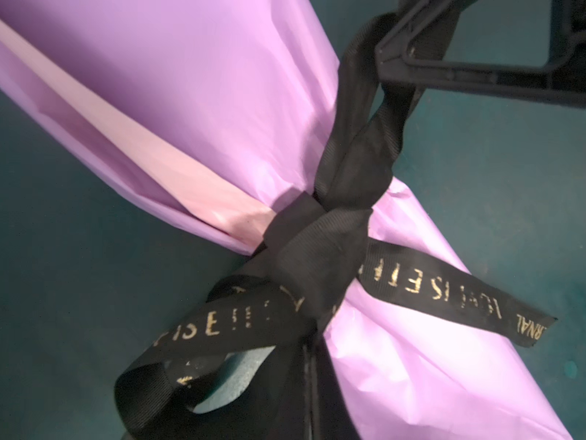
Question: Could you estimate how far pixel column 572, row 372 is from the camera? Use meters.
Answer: approximately 0.168 metres

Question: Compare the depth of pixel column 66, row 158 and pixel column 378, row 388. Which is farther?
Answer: pixel column 66, row 158

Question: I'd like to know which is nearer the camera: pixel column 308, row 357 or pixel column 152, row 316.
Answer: pixel column 308, row 357

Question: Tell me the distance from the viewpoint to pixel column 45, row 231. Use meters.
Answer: approximately 0.148 metres

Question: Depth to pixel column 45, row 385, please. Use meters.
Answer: approximately 0.144 metres

